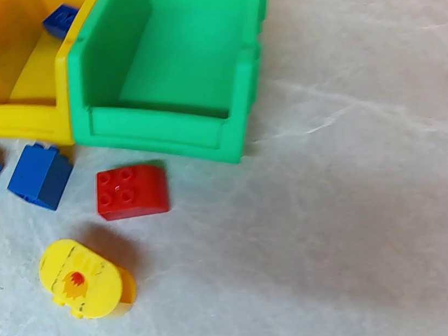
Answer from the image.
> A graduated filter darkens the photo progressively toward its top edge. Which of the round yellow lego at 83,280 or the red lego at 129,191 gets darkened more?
the red lego
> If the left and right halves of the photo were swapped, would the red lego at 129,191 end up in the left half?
no
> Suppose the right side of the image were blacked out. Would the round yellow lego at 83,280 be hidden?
no
